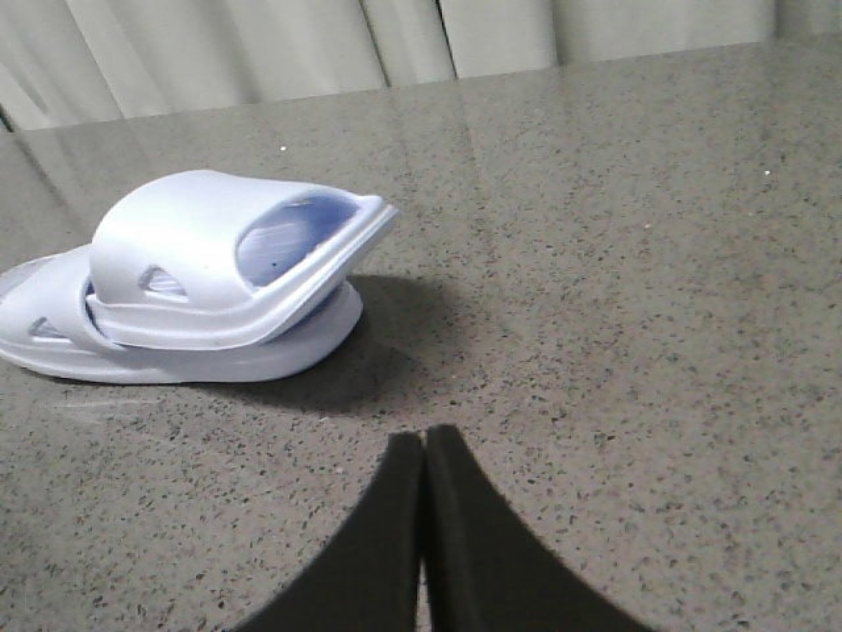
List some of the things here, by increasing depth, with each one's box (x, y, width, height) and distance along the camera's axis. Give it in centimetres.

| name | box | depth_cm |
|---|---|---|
| white slipper | [87, 171, 309, 179] | 26.2 |
| white slipper | [0, 246, 362, 137] | 34.7 |

